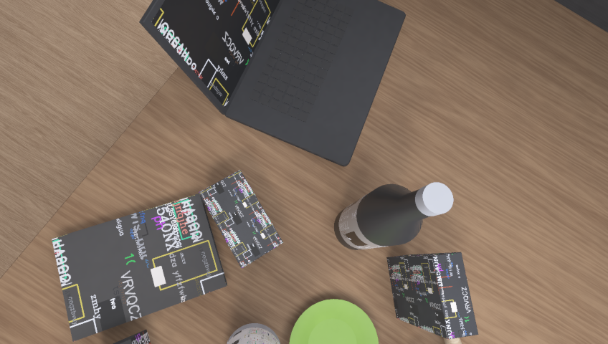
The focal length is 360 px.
Prompt: How far is the laptop at (284, 63) beyond the book at (137, 265) as seen from the camera in mm? Answer in JSON.
Response: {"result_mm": 122}

Prompt: How far is the point at (307, 7) beyond the box at (241, 218) as seen from the camera in mm? Answer in JSON.
Response: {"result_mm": 175}

Prompt: How far is the point at (136, 18) beyond the point at (153, 160) as seen from the camera in mm? Answer in JSON.
Response: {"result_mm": 969}

Prompt: How far is the point at (520, 49) beyond the point at (87, 198) as seen from the camera in mm? Answer in JSON.
Response: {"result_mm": 175}

Prompt: What's the distance to the point at (105, 94) from the camera position in mm? Answer in JSON.
Response: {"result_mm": 1483}

Prompt: I want to know how far the point at (105, 325) is from the camera. Report lengths in mm. Answer in JSON.
Response: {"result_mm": 525}

